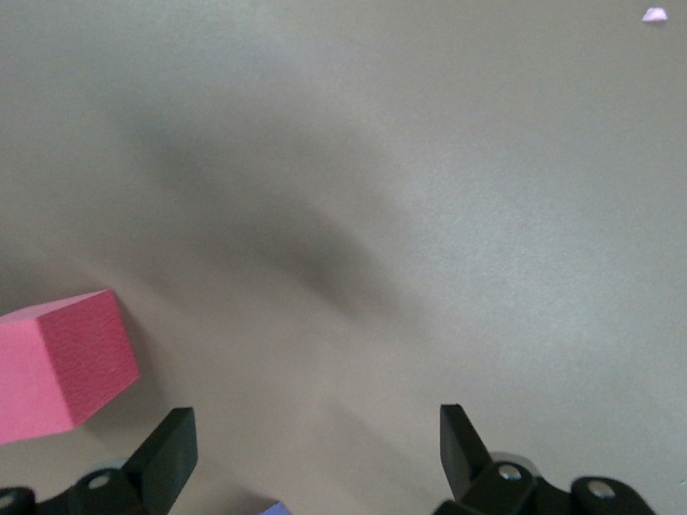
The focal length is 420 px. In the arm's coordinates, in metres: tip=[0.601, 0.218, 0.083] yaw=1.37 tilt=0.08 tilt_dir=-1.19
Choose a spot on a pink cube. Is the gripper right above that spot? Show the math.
Pink cube: pixel (68, 362)
Where the gripper would land: (336, 336)
Error right in the picture ≈ -0.133 m
Error up in the picture ≈ 0.002 m
Picture right, in the arm's axes = (cos(yaw), sin(yaw)) = (cos(1.37), sin(1.37)) = (0.199, 0.980)
Picture up, in the arm's axes = (-sin(yaw), cos(yaw)) = (-0.980, 0.199)
Move = error right × picture right + error up × picture up = -0.133 × (0.199, 0.980) + 0.002 × (-0.980, 0.199) = (-0.028, -0.130) m
New position = tip + move = (0.601, 0.218) + (-0.028, -0.130) = (0.573, 0.088) m
Length of the move = √((-0.028)² + (-0.130)²) = 0.133 m
Lined up (within 0.02 m)? 0.133 ≥ 0.02, so no
